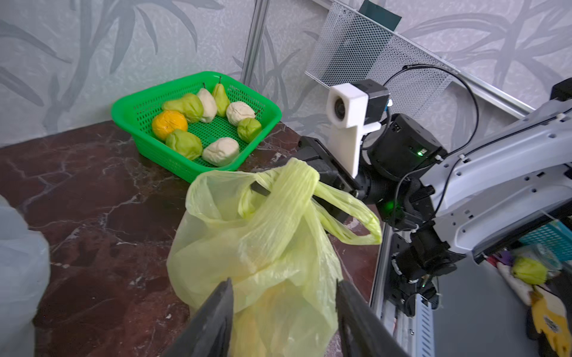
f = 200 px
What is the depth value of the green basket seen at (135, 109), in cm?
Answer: It's roughly 42.2 centimetres from the lens.
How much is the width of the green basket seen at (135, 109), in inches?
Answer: I'd say 10.6 inches.
